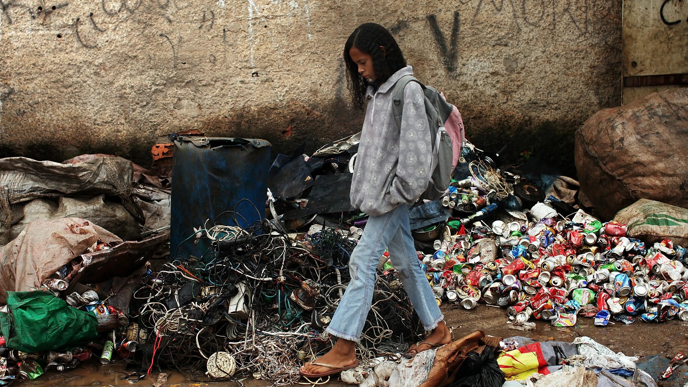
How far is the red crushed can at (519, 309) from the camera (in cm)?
365.4
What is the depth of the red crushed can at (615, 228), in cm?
429.7
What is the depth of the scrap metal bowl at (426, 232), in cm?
482.8
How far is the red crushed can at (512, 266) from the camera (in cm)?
401.2
